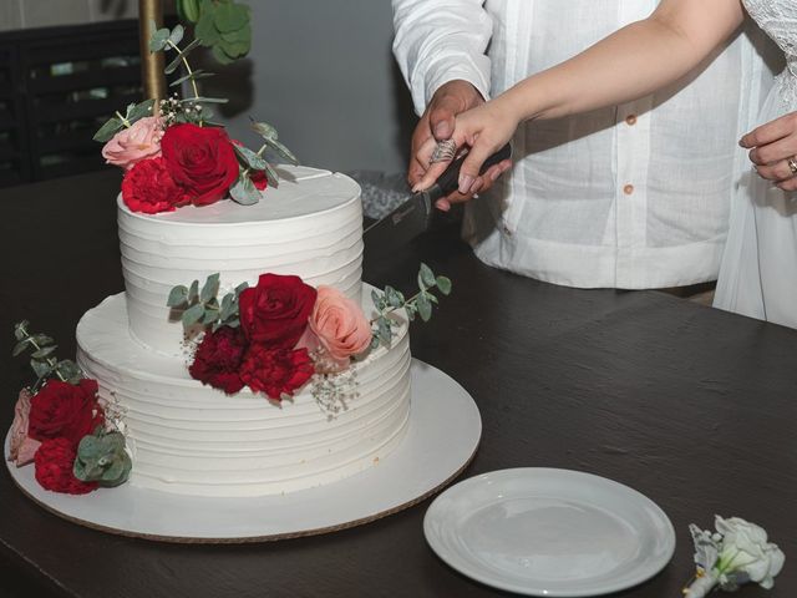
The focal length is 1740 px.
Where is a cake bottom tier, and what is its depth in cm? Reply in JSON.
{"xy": [242, 421], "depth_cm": 140.3}
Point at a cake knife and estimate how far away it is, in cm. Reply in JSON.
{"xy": [422, 206], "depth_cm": 180.6}
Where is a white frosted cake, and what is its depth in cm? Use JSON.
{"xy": [242, 421], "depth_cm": 140.3}
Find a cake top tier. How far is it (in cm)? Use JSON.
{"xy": [273, 201], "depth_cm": 147.3}
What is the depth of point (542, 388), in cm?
163.5
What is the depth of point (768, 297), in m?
1.97
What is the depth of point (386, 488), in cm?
143.7
